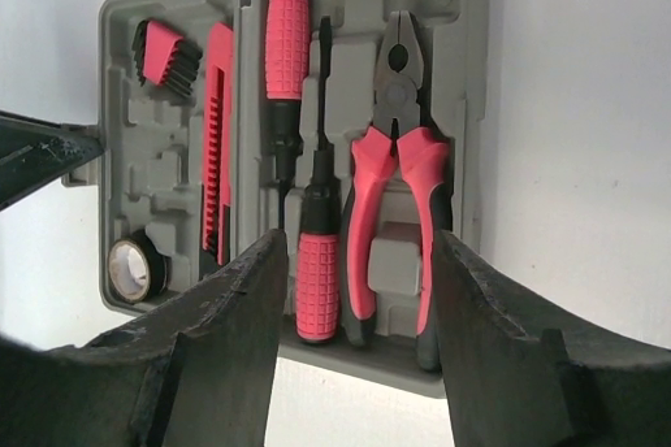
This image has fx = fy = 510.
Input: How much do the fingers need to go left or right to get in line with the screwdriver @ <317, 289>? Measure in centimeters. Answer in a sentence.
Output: Measured sideways from the fingers, the position of the screwdriver @ <317, 289> is 2.1 centimeters left.
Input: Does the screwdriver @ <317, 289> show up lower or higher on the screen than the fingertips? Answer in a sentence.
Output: In the picture, the screwdriver @ <317, 289> appears lower than the fingertips.
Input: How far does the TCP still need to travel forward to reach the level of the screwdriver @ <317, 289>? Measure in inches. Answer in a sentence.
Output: The screwdriver @ <317, 289> lies ahead of the gripper tips, along the gripper axis, by 1.4 inches.
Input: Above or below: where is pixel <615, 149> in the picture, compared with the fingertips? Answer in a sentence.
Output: In the picture, pixel <615, 149> is above the fingertips.
